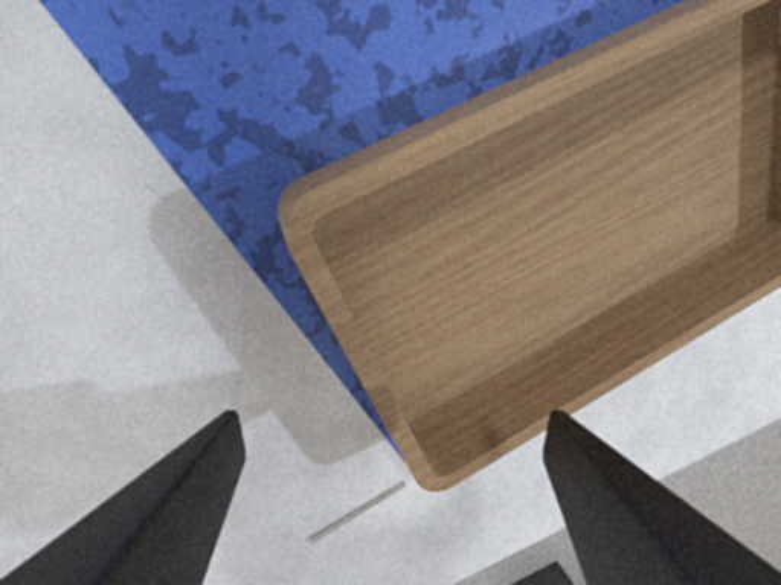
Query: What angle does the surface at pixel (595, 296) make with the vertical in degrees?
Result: 90
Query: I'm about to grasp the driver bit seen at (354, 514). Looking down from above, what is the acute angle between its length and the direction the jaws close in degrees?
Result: 23
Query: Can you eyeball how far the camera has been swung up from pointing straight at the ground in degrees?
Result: 27
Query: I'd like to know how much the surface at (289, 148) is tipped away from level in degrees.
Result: 0
